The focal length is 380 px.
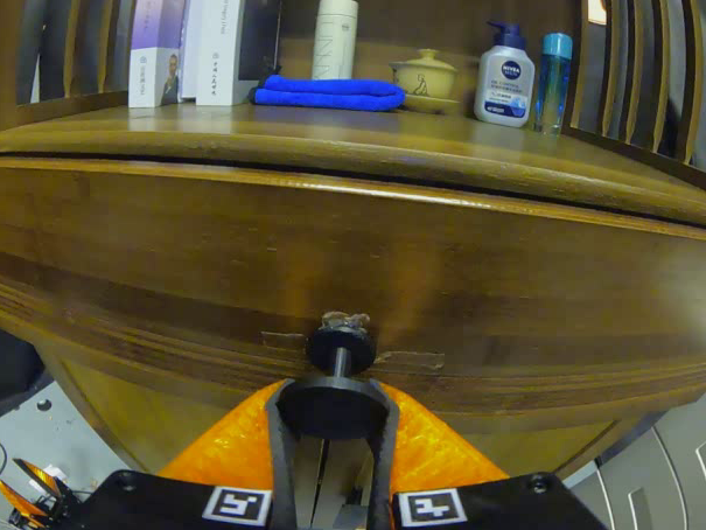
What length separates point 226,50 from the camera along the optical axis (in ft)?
0.831

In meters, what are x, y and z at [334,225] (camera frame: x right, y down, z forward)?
(-0.006, -0.016, 0.133)

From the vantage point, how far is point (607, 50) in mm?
296

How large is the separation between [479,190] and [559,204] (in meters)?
0.035

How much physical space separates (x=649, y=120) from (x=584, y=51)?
0.185m

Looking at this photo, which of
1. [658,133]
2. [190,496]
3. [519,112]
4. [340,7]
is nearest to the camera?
[190,496]

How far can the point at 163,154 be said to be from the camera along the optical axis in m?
0.136

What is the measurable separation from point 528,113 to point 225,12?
32.8cm

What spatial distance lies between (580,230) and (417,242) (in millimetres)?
65

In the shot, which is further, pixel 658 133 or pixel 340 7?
pixel 340 7

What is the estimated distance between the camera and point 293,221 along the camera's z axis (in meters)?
0.133

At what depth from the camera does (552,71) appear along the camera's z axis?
330 mm

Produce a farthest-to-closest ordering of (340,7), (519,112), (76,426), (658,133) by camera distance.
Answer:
(76,426) > (519,112) > (340,7) > (658,133)

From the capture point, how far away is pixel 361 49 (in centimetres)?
40.8

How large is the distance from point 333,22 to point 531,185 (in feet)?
1.020

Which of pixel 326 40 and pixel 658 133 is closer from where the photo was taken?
pixel 658 133

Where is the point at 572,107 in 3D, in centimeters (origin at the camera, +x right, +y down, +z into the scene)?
(29.4, -23.1, 40.5)

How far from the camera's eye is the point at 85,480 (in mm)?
509

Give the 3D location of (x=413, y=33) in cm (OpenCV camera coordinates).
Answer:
(8.0, -33.1, 39.3)

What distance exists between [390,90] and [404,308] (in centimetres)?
25.2

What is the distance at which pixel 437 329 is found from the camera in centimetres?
15.4

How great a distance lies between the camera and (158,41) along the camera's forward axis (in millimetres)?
237

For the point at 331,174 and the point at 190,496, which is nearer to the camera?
the point at 190,496
